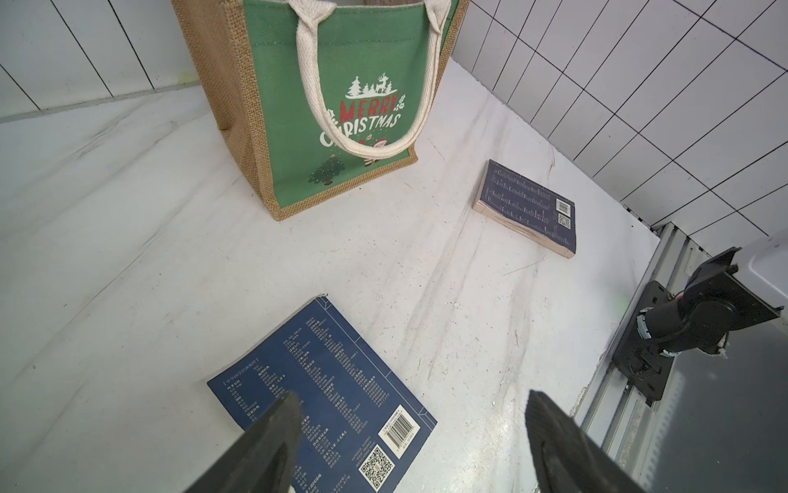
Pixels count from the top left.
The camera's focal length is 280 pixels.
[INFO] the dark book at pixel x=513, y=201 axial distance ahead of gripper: 39.7 cm.
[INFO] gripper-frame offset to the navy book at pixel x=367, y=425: 3.9 cm to the left, then 17.8 cm down, then 10.5 cm forward.
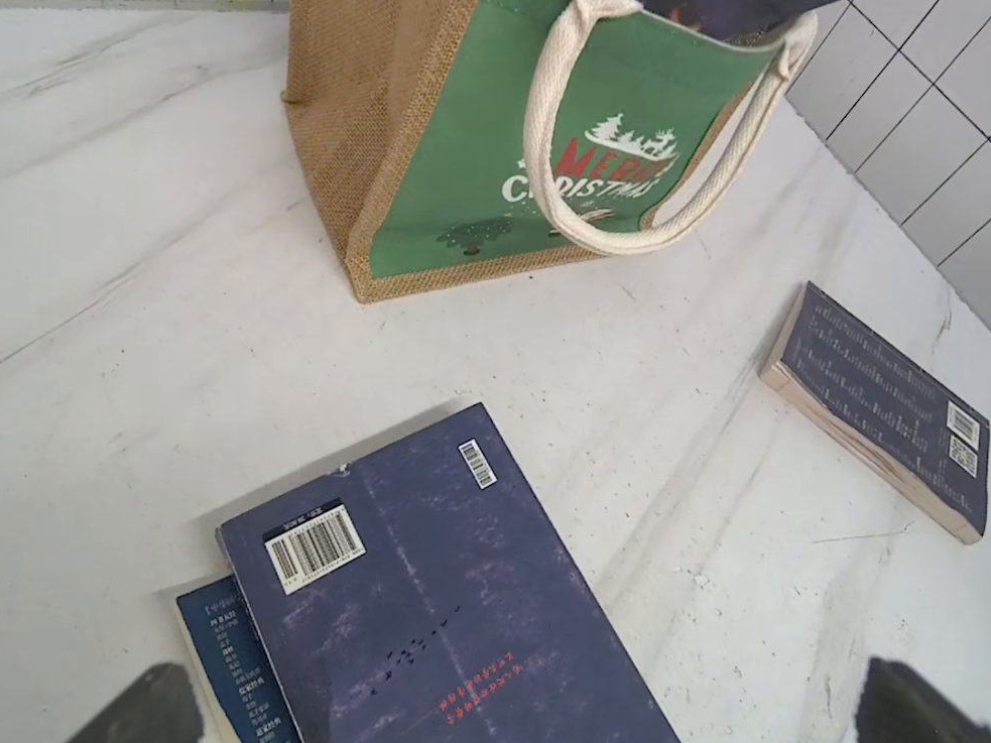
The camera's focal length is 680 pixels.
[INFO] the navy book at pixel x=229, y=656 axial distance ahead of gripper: 12.9 cm.
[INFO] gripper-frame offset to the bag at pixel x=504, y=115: 0.5 cm to the left, then 1.4 cm up, then 28.9 cm forward.
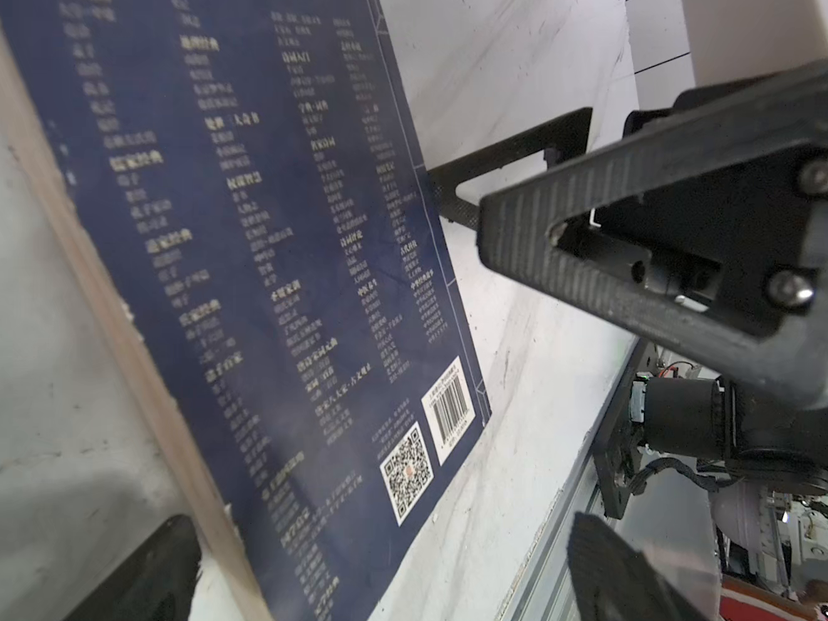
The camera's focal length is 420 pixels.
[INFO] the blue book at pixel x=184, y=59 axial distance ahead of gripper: 4.5 cm.
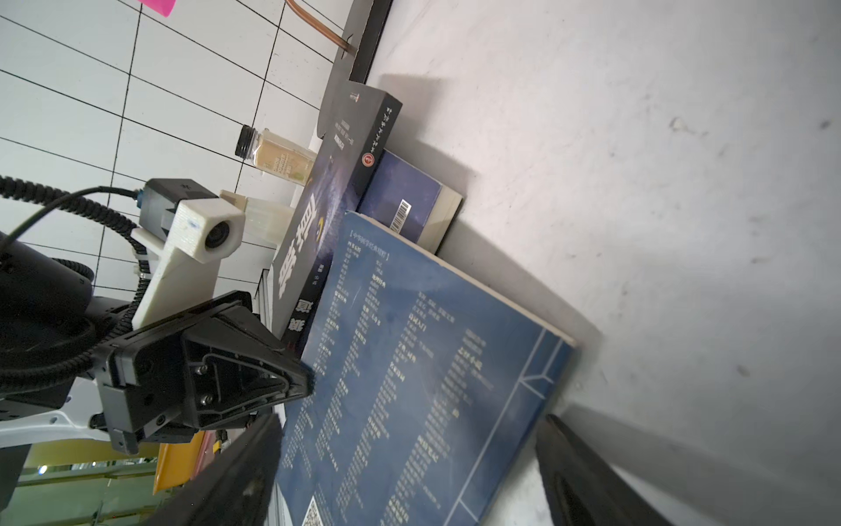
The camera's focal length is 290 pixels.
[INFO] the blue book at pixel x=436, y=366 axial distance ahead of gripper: 2.7 cm.
